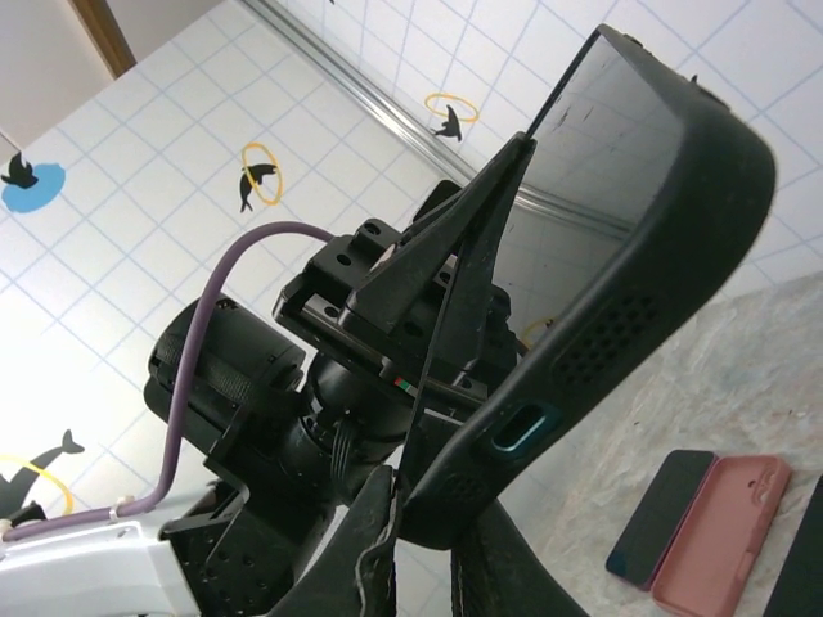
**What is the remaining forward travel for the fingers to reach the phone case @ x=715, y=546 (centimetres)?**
Close to 21.2 centimetres.

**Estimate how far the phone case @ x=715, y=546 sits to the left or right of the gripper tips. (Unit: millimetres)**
Should be 239 millimetres to the right.

